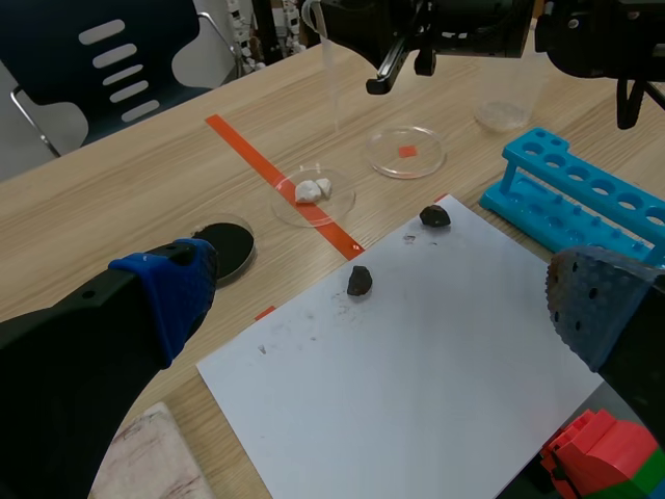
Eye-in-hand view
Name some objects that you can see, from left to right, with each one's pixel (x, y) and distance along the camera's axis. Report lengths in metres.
dark blue chair: [112, 59]; 0.974 m
clear petri dish: [233, 238]; 0.416 m
white rock: [307, 191]; 0.437 m
white rock: [324, 184]; 0.443 m
clear petri dish: [331, 210]; 0.434 m
black rock: [361, 281]; 0.359 m
clear petri dish: [403, 152]; 0.485 m
red plastic block: [410, 151]; 0.486 m
white paper sheet: [431, 363]; 0.324 m
black rock: [434, 215]; 0.401 m
clear plastic beaker: [508, 90]; 0.462 m
blue test tube rack: [558, 199]; 0.401 m
red plastic block: [599, 451]; 0.239 m

